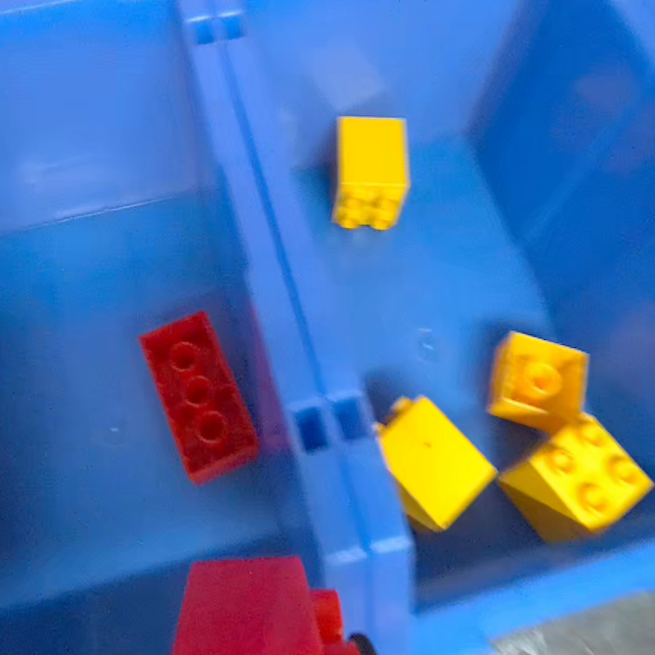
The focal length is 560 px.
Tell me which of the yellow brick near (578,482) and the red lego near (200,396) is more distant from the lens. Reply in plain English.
Seen from the camera, of the yellow brick near (578,482) and the red lego near (200,396) the further one is the red lego.

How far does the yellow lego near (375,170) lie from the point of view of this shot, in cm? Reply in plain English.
In this image, the depth of the yellow lego near (375,170) is roughly 26.7 cm.

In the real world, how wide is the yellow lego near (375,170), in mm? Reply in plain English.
A grasp on the yellow lego near (375,170) requires a jaw opening of about 34 mm.

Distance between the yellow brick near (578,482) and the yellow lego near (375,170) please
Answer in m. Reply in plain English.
The Euclidean distance from the yellow brick near (578,482) to the yellow lego near (375,170) measures 0.154 m.

